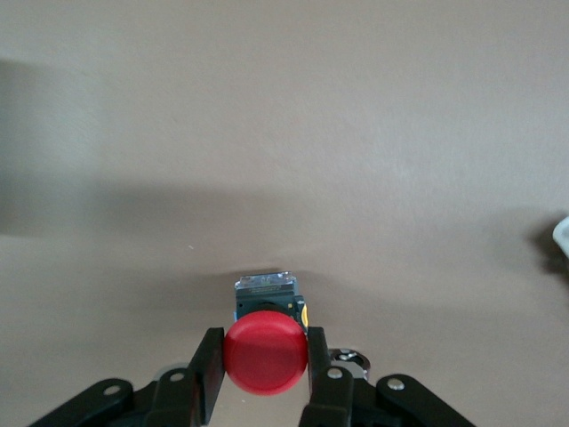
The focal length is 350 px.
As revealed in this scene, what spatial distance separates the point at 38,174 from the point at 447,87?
0.274 m

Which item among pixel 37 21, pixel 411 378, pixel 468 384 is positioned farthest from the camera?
pixel 468 384

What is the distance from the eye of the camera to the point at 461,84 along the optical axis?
228 mm

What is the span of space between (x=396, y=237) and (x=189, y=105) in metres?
0.163

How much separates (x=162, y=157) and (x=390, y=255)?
0.167 m

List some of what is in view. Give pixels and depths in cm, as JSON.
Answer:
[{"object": "red button", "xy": [266, 350], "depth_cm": 14.1}]

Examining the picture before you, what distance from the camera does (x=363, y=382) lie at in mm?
120

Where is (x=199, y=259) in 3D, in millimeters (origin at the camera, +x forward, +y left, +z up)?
(232, 59, -28)

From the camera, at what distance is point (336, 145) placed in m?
0.228

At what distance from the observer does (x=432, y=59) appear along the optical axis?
0.225 meters

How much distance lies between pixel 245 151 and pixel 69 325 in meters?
0.168

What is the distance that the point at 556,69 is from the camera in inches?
9.04

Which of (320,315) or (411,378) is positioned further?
(320,315)

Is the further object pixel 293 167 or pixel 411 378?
pixel 293 167

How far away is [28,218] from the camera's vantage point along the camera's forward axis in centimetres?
22.4

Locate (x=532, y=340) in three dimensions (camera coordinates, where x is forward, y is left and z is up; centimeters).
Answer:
(25.1, -18.1, -9.0)

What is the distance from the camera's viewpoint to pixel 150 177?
0.738 ft

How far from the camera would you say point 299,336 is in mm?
143
